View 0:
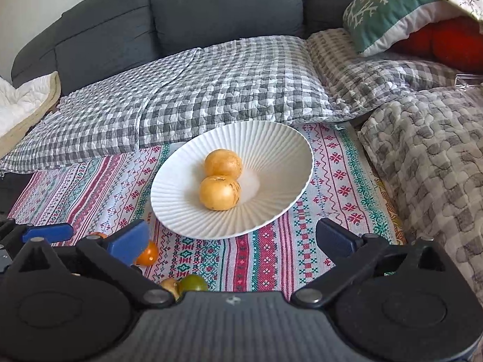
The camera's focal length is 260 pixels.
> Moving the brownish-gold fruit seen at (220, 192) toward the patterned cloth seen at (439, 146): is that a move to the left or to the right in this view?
right
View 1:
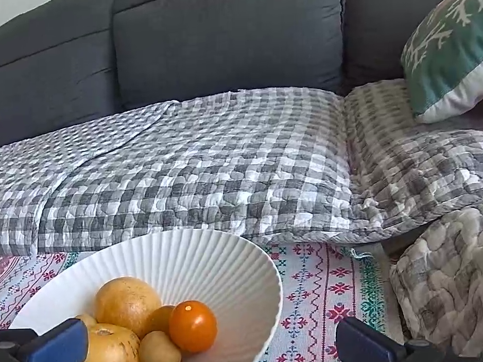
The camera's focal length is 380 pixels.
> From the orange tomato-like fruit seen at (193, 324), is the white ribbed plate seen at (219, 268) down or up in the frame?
up
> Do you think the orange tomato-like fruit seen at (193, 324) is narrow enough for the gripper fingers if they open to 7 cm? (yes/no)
yes
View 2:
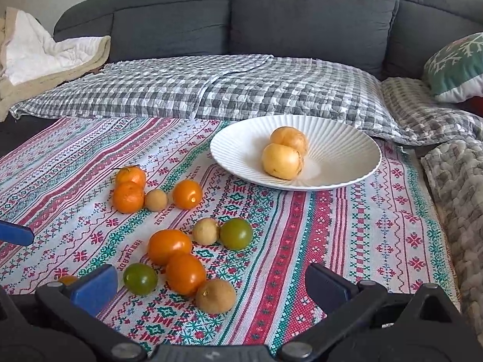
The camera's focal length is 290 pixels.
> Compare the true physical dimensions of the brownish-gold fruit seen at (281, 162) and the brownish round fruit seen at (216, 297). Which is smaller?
the brownish round fruit
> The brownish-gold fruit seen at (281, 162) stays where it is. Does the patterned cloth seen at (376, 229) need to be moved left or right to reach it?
left
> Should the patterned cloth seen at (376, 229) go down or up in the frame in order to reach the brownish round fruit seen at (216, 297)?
down
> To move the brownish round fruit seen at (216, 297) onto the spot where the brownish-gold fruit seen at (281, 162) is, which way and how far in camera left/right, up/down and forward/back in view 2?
right 7.4 cm; up 11.1 cm; forward 11.2 cm
